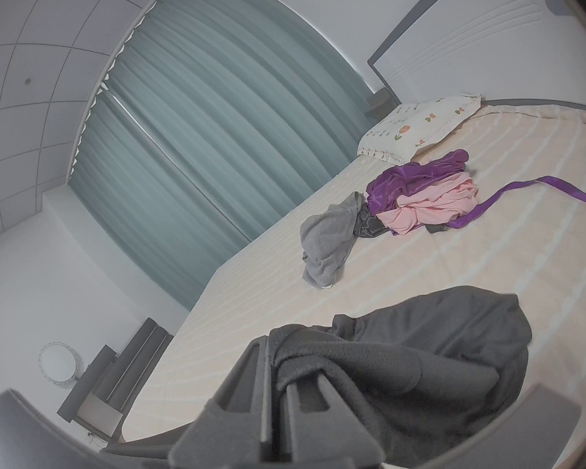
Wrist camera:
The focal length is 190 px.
The range from the camera to point (337, 326) is 1.0 ft.
From where the picture was taken, point (116, 249) is about 6.5 ft away.
By my estimate, point (155, 342) is 6.0 ft from the camera.
The range from the camera to point (107, 191) is 5.5 ft.
From the lens, point (294, 275) is about 2.1 ft away.
